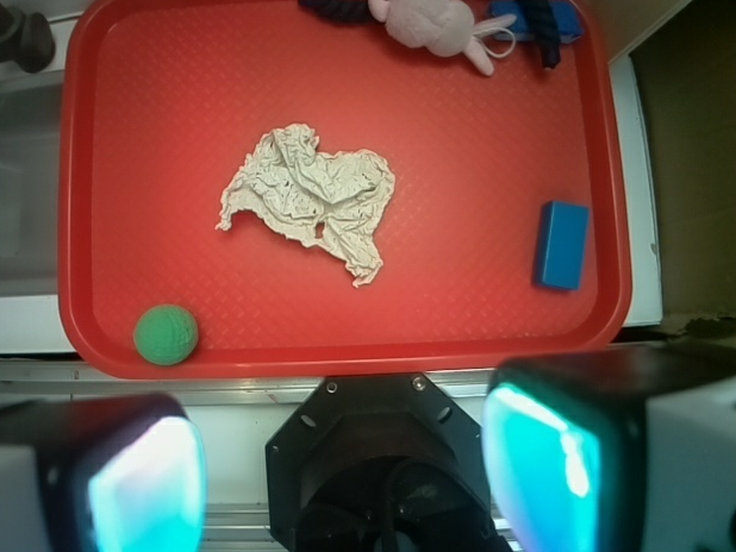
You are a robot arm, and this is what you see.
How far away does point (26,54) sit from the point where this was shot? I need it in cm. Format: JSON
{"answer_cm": 26.7}
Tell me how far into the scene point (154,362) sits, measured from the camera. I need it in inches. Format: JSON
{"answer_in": 10.2}
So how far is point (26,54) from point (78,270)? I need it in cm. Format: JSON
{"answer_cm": 18.2}
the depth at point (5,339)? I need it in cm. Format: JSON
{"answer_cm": 27.9}
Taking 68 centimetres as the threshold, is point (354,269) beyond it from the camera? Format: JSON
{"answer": false}
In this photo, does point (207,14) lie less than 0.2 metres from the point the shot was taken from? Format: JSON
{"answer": false}
